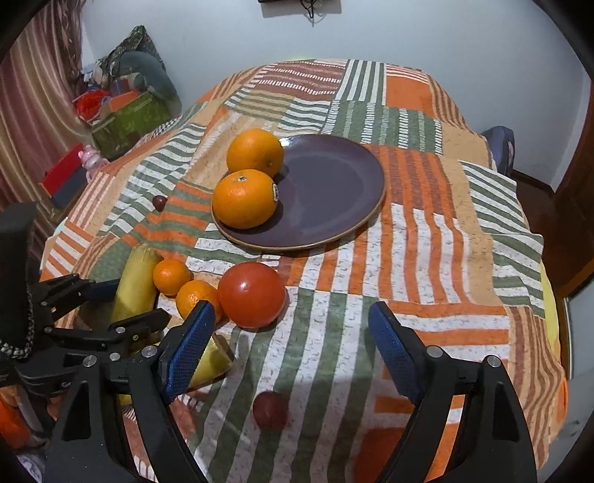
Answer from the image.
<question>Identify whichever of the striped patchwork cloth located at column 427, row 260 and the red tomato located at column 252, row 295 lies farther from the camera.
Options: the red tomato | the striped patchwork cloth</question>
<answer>the striped patchwork cloth</answer>
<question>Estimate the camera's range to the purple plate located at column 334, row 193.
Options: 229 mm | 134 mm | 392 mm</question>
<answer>229 mm</answer>
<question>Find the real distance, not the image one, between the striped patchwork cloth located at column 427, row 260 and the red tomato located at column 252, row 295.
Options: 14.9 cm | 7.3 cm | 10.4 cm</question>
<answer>14.9 cm</answer>
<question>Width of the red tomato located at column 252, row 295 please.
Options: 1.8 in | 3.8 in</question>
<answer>1.8 in</answer>
